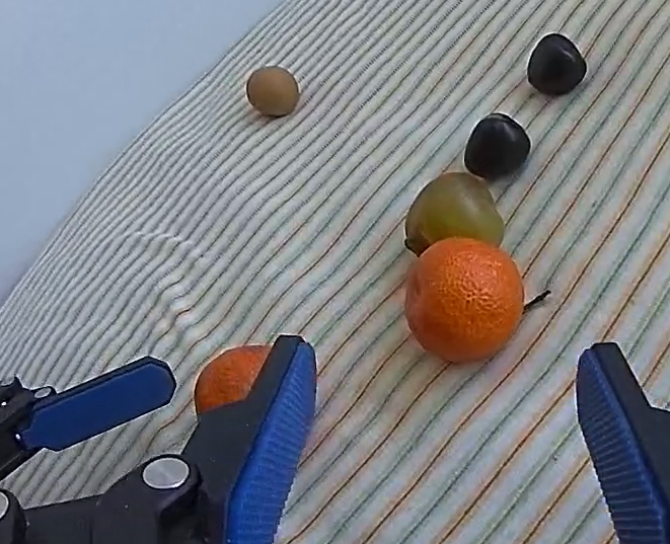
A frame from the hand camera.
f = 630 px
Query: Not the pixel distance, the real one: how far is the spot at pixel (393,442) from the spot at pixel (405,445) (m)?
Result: About 0.004 meters.
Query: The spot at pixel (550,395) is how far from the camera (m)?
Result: About 0.173 meters.
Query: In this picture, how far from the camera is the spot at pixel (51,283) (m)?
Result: About 0.332 meters.
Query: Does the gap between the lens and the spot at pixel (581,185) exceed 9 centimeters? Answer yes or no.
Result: Yes.
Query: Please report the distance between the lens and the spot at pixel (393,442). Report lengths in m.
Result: About 0.190 meters.
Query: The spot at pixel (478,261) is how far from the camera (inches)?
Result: About 6.9 inches.
